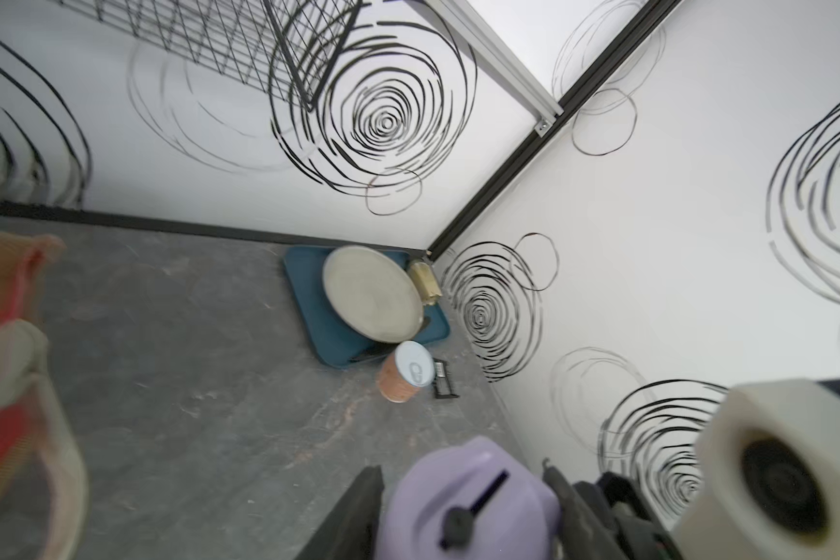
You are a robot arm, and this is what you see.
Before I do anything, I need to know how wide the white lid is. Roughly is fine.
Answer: Approximately 8 centimetres
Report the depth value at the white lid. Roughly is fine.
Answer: Approximately 50 centimetres
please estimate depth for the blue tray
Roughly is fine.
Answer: Approximately 52 centimetres
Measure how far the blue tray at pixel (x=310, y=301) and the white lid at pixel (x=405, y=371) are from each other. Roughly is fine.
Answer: Approximately 19 centimetres
